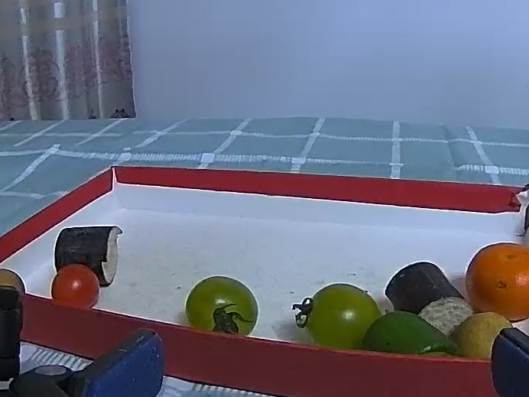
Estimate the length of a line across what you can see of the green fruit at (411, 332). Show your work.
Real span ≈ 3.3 cm
Opposite edges: (368, 330), (445, 335)
Span in the image = √((445 - 368)² + (335 - 330)²) = 77 px
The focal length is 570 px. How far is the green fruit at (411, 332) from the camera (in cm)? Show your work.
Distance from the camera = focal length × real span / span in the image = 570 × 3.3 / 77 = 24.4 cm
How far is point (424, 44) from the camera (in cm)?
110.3
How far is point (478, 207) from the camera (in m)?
0.38
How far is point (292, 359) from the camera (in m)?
0.22
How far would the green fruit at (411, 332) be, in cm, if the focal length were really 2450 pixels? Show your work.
Distance from the camera = focal length × real span / span in the image = 2450 × 3.3 / 77 = 105.0 cm
